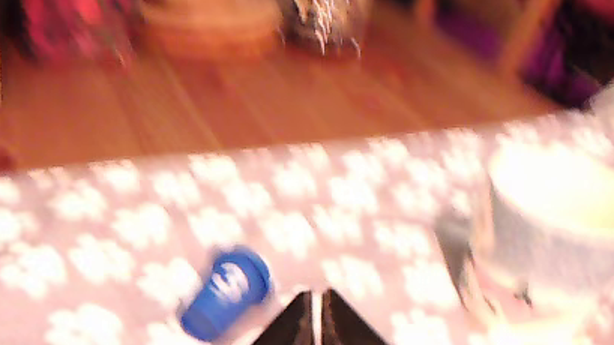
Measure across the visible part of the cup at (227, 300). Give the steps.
Physical size ≈ 4.8 cm
Opposite edges: (203, 341), (256, 253)
Size in the image = √((256 − 203)² + (341 − 253)²) = 103 px
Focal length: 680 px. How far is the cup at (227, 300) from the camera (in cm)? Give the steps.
Distance = focal length × physical size / size in the image = 680 × 4.8 / 103 = 31.7 cm
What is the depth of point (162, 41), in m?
0.655
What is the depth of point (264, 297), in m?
0.343
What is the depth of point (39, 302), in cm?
32.7
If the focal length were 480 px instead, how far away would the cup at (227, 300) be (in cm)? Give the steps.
Distance = focal length × physical size / size in the image = 480 × 4.8 / 103 = 22.4 cm
